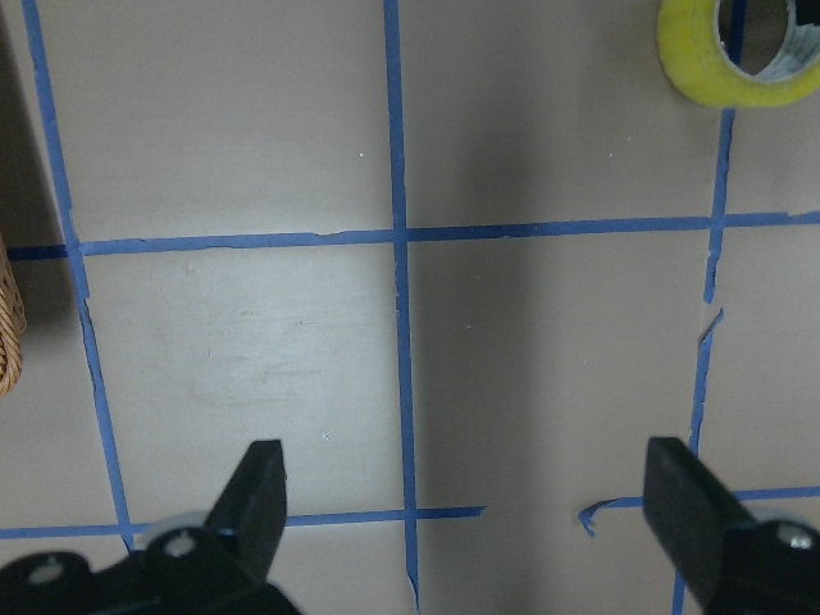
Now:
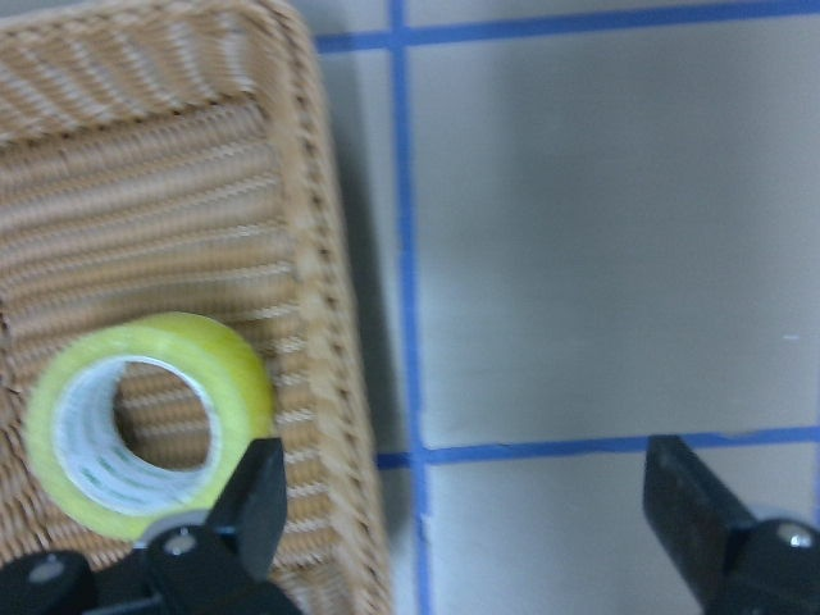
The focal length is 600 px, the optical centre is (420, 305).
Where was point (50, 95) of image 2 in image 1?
out of view
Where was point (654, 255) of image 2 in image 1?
[253, 80]
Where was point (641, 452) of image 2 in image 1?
[258, 248]
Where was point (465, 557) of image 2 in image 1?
[124, 334]
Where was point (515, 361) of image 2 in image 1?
[146, 169]
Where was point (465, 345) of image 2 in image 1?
[103, 153]
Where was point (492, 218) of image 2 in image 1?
[113, 42]
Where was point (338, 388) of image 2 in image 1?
out of view
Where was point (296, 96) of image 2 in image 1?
out of view
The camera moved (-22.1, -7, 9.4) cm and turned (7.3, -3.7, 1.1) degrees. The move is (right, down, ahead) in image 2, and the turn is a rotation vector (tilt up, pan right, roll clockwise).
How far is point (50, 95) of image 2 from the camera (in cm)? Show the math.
Match in image 1: out of view, so can't triangulate
Depth by eye ~ 29.0 cm
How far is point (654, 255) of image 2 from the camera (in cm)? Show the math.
Match in image 1: (253, 80)
Lens distortion: small
Without the rotation = (253, 80) rotated by (-7.3, 3.7, -1.1) degrees = (296, 169)
Disparity in x = 296 - 654 = -358 px
Pixels from centre = 296 - 420 = -124 px
Depth = (focal length * move right - pixels from centre * move ahead) / disparity = (600 * (-22.1) - (-124) * 9.4) / (-358) = (-13260 - (-1165.6)) / (-358) = -12094.4 / (-358) = 33.8 cm
